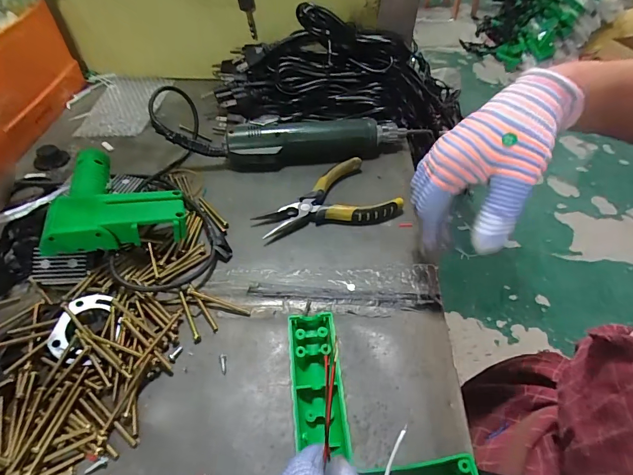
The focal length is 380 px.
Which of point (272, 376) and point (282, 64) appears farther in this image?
point (282, 64)

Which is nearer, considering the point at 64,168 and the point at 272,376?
the point at 272,376

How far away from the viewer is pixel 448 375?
0.961 feet

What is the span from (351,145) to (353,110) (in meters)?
0.093

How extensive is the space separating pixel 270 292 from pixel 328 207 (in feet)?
0.367

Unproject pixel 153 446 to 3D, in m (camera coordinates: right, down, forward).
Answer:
(-0.110, 0.142, 0.255)

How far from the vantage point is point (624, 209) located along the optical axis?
60.09 inches

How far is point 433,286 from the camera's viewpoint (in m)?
0.346

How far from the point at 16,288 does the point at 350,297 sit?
0.301 metres

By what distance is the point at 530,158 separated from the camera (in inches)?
10.04

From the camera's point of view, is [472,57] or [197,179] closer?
[197,179]

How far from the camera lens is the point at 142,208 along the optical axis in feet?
1.146

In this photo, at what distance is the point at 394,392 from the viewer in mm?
283

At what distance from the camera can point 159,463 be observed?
24.9 cm

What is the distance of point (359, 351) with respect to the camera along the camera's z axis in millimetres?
304

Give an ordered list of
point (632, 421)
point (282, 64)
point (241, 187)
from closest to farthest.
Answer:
1. point (632, 421)
2. point (241, 187)
3. point (282, 64)

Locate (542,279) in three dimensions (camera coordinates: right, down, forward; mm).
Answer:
(778, 146, 1296)

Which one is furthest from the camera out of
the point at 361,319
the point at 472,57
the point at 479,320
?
the point at 472,57

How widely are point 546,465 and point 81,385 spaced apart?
350 mm

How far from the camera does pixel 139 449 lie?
0.254 metres

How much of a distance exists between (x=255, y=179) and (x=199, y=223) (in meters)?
0.098

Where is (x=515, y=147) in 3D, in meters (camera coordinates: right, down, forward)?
(0.136, -0.061, 0.257)

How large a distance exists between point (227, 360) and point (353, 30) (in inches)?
17.63
